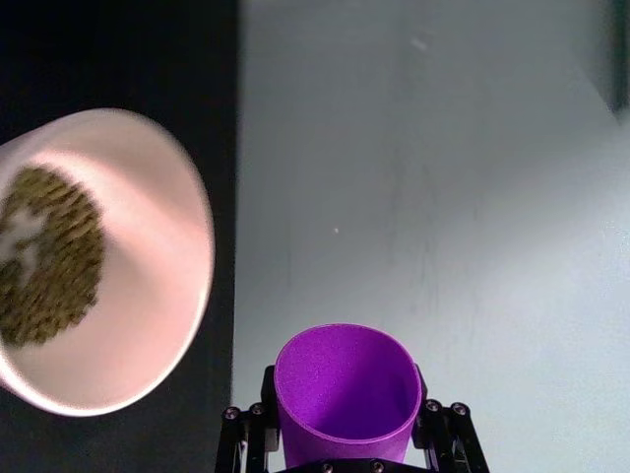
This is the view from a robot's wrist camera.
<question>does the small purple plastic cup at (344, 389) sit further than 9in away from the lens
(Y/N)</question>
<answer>N</answer>
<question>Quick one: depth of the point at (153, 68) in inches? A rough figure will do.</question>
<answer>12in</answer>
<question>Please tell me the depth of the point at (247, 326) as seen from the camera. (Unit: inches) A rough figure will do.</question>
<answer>30in</answer>
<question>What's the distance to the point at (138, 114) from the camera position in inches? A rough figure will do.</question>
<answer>11in</answer>
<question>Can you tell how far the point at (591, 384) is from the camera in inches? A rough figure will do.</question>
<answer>23in</answer>
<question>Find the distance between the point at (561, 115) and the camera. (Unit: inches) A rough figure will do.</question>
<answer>24in</answer>
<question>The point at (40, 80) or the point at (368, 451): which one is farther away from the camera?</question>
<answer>the point at (40, 80)</answer>
